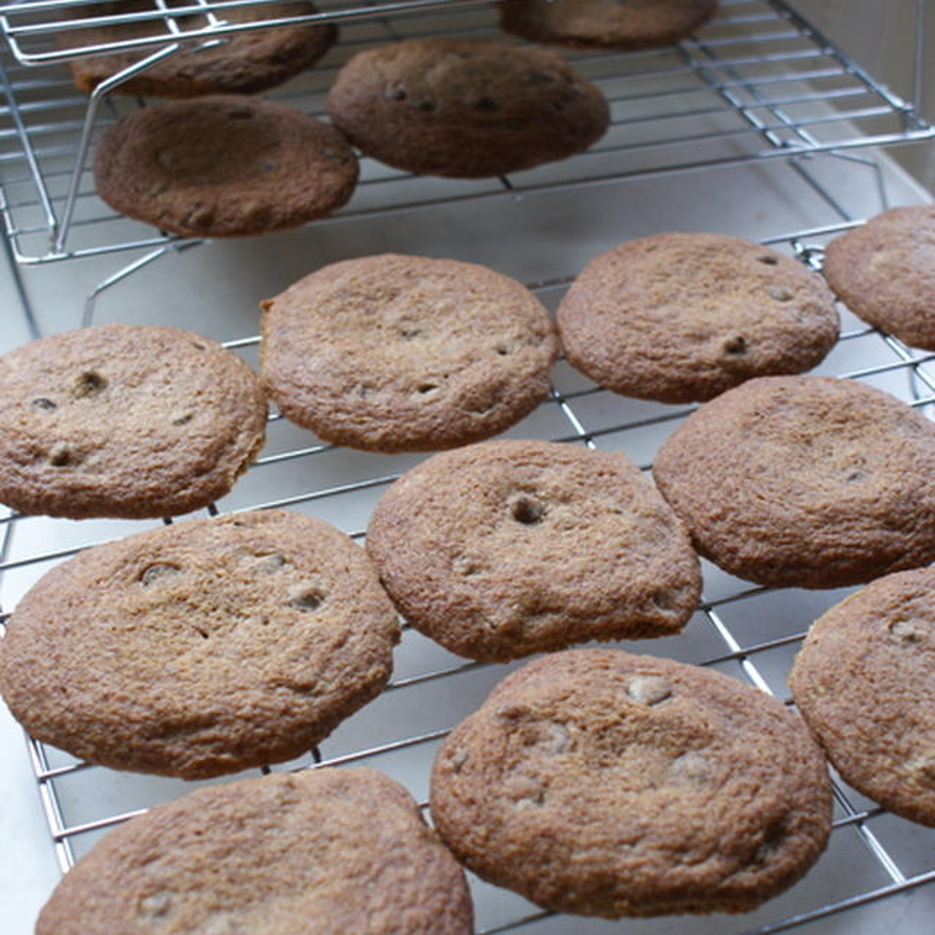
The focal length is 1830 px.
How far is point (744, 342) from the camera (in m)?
0.498
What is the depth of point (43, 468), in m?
0.451
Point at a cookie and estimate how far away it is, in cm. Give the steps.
Position in the image: (633, 788)
Edges: (434, 773), (829, 802)
Span in pixels = sqrt((829 - 434)^2 + (802 - 773)^2) = 396 px
True span ≈ 8.3 cm
Depth = focal length * true span / span in pixels = 1830 * 8.3 / 396 = 38.4 cm
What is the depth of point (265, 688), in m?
0.402
